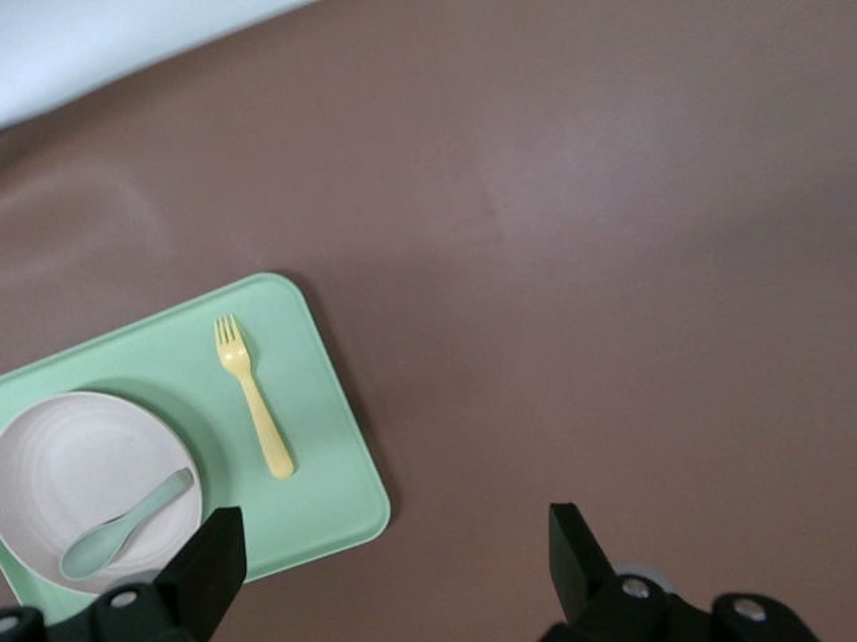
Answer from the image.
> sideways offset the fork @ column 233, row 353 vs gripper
Just about 163 mm to the left.
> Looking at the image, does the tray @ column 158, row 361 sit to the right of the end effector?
Nope.
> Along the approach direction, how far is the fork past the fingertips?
300 mm from the fingertips.
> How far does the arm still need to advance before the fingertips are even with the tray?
It's 308 mm.
